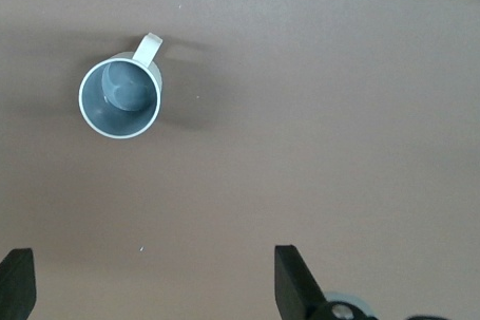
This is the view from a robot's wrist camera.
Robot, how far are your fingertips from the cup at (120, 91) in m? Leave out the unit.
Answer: 0.340
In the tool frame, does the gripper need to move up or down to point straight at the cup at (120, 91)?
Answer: up
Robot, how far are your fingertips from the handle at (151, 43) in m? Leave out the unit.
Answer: 0.302
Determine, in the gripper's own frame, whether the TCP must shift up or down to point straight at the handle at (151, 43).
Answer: up
